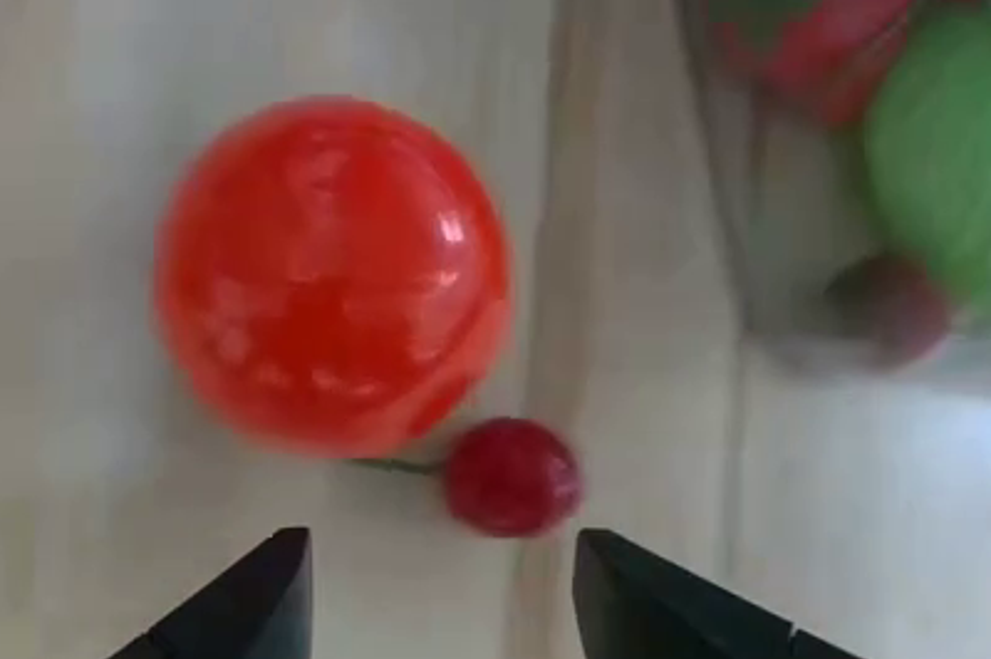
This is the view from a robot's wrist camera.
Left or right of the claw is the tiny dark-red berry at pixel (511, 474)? Going by the photo, right.
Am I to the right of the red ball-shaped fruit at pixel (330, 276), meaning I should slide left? Yes.
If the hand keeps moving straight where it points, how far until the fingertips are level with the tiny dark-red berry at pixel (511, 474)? Around 29 mm forward.
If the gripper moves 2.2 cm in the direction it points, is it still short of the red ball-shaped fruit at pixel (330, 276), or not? No.
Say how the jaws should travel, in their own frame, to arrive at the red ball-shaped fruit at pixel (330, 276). You'd move 18 mm left, 37 mm up and 10 mm forward.
